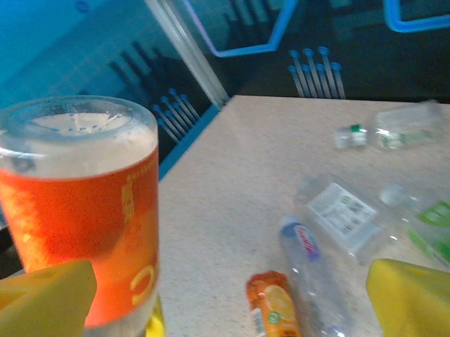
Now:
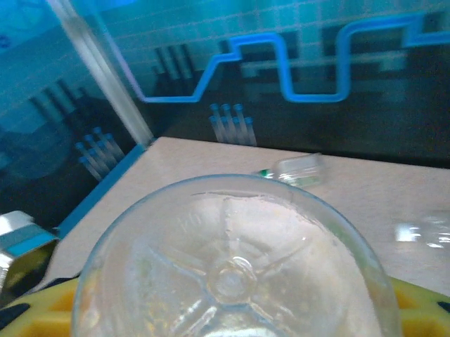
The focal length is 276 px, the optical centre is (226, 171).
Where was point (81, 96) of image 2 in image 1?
[155, 57]
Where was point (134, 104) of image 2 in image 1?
[206, 60]
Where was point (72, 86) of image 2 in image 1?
[146, 47]
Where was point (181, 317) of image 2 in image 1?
moved
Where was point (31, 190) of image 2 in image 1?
hidden
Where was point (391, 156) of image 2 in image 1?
out of view
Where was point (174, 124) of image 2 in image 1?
[249, 80]
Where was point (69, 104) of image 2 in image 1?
[145, 66]
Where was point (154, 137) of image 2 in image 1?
[228, 96]
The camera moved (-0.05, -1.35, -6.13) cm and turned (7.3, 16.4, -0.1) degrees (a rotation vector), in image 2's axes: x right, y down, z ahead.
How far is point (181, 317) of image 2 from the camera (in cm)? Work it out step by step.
Same point in image 1: it moved, so can't triangulate
Depth ≈ 5.9 cm
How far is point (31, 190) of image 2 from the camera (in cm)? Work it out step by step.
Same point in image 1: hidden, so can't triangulate
Depth ≈ 71.2 cm
